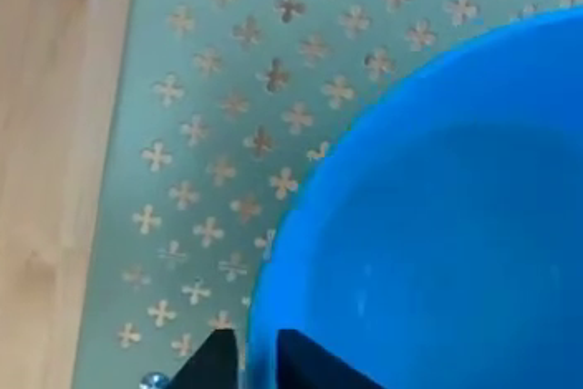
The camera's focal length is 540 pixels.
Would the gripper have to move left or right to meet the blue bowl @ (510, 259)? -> right
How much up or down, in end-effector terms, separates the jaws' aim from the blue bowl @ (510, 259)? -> 1.0 centimeters up
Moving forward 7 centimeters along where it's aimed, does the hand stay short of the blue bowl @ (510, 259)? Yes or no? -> no
